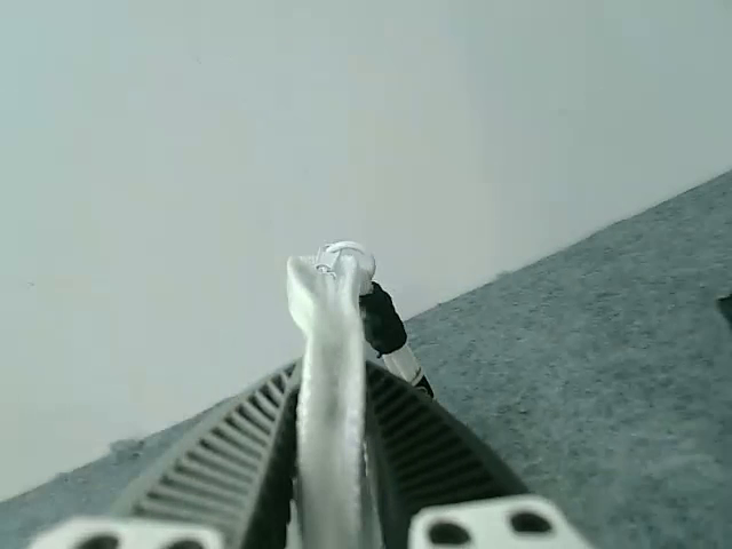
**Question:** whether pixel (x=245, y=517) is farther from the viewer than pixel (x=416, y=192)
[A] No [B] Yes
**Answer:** A

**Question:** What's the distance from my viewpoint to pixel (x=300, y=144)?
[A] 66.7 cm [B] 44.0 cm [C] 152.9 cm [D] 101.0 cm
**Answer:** B

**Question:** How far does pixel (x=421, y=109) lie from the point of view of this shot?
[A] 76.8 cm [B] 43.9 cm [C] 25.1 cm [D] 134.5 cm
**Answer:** B

